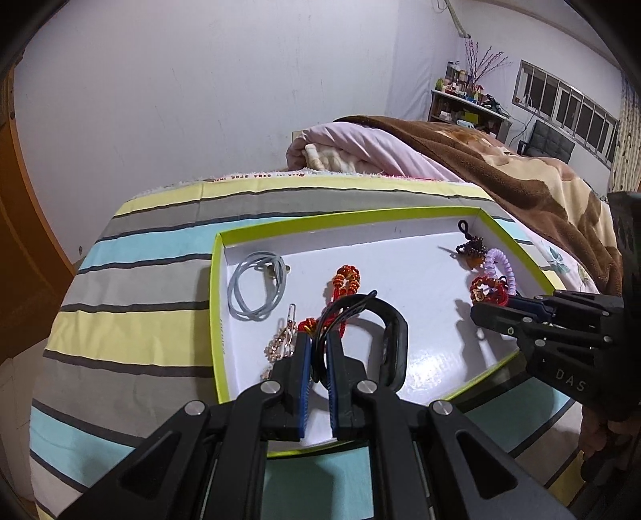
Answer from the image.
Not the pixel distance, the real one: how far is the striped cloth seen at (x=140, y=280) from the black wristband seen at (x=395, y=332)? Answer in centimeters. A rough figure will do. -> 21 cm
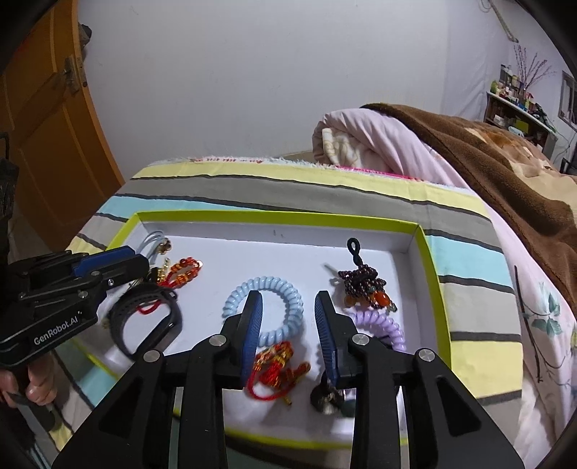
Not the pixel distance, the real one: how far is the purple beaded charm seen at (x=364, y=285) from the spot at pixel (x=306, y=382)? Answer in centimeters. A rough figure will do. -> 7 cm
